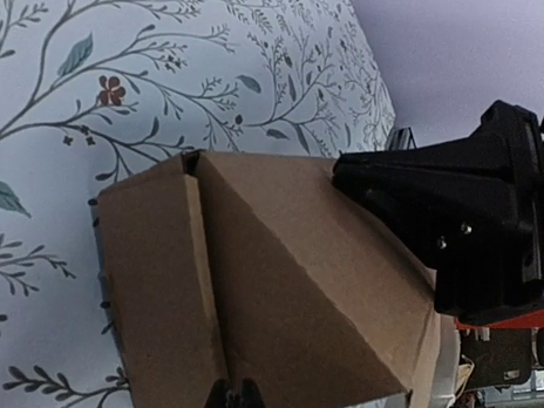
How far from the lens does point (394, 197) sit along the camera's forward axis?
18.3 cm

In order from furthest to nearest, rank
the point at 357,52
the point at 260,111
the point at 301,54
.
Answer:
the point at 357,52, the point at 301,54, the point at 260,111

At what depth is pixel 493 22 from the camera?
52.2 cm

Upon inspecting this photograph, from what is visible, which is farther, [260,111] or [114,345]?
[260,111]

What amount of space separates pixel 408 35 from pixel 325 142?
0.373 m

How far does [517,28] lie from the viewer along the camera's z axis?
1.673ft

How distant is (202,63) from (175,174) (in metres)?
0.124

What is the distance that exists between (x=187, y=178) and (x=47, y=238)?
0.057 metres

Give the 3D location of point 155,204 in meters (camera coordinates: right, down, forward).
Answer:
(-0.036, 0.000, 0.120)

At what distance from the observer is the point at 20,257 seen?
113mm

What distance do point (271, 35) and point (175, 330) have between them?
25.0 centimetres

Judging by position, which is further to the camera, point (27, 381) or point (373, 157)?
point (373, 157)

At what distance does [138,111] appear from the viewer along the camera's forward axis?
6.67 inches

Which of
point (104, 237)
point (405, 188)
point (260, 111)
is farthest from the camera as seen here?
point (260, 111)

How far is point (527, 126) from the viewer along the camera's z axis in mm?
168

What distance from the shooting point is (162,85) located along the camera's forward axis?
0.185 m

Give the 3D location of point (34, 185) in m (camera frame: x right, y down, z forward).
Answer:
(-0.082, -0.006, 0.122)

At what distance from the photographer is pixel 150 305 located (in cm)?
12.5

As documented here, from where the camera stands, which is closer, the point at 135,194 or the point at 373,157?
the point at 135,194

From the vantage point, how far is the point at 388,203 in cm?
18.1

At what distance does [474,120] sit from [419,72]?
0.126 meters

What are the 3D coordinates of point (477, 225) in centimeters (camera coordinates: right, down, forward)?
(8.6, 0.9, 15.2)

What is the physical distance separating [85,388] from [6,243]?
0.059 metres
